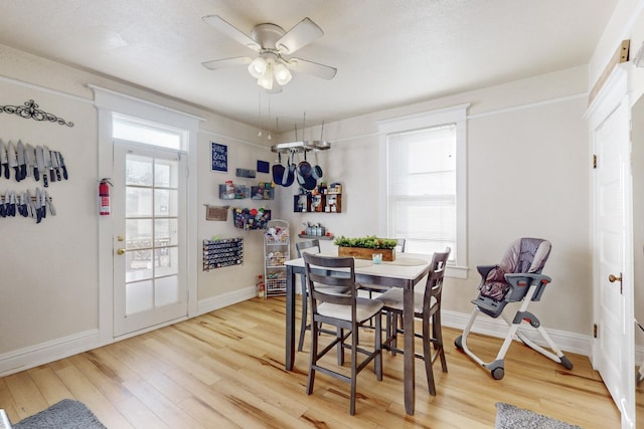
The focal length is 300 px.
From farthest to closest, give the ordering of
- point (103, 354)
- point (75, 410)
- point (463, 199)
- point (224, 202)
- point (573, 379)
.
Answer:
1. point (224, 202)
2. point (463, 199)
3. point (103, 354)
4. point (573, 379)
5. point (75, 410)

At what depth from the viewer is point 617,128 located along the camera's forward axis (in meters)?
1.85

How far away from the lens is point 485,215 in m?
3.13

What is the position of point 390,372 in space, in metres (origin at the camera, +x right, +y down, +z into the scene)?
(0.55, 1.25, 2.40)

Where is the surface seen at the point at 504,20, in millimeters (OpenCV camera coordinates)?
(1203, -1280, 1997)

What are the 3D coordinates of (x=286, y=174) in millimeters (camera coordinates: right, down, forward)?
(-486, -547, 4121)

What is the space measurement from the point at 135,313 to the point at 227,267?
1199 millimetres

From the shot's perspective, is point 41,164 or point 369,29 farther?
point 41,164

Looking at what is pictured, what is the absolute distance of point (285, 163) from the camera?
4.68 meters

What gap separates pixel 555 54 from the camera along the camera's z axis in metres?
2.46

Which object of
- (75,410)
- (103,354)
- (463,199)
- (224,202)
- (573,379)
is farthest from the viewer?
(224,202)

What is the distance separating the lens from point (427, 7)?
1.86 meters

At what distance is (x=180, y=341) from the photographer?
2990 millimetres

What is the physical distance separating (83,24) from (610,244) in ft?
12.6

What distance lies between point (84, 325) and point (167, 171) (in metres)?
1.69

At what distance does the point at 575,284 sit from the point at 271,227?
11.8ft

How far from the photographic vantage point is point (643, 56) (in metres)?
1.32

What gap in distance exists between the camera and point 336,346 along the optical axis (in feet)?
9.02

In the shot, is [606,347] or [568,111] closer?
[606,347]

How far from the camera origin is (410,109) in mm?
3588

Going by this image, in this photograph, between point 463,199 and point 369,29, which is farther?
point 463,199

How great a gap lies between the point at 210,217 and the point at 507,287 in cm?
329

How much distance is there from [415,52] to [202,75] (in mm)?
1883
